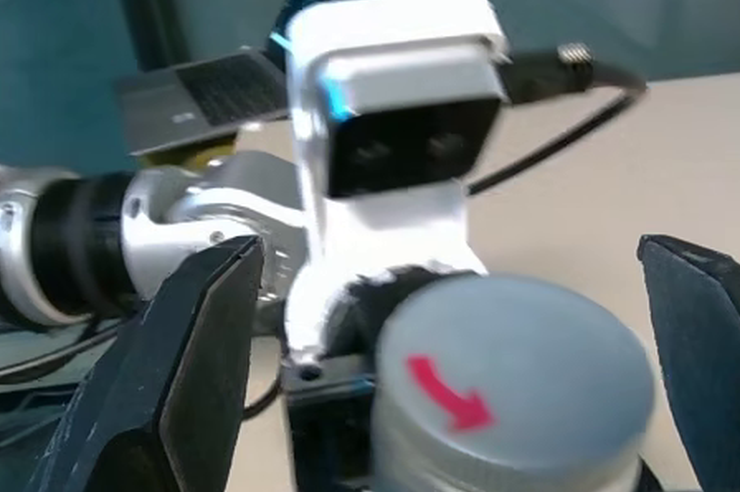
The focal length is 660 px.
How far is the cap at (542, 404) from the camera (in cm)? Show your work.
Actual size: about 4.8 cm
Edge pixels: (375, 398), (653, 408)
Apparent size = sqrt((653 - 375)^2 + (408 - 398)^2) = 278 px
Depth = focal length * actual size / apparent size = 660 * 4.8 / 278 = 11.4 cm
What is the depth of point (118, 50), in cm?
116.9
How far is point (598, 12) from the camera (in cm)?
120.9
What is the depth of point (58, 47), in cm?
115.3
